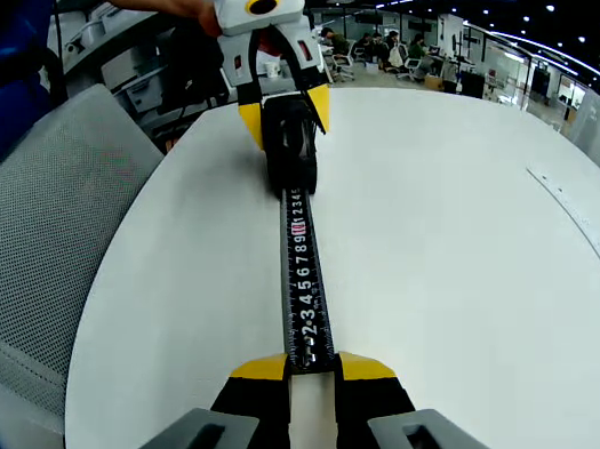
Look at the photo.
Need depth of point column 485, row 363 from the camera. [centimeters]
around 10.0 centimeters
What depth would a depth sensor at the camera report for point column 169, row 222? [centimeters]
around 23.1 centimeters
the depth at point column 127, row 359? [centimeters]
around 12.5 centimeters
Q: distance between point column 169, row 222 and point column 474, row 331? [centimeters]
around 28.7 centimeters
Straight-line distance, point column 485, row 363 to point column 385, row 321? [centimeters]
around 7.7 centimeters
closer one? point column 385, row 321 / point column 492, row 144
point column 385, row 321
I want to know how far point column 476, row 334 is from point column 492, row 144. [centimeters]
around 36.2 centimeters
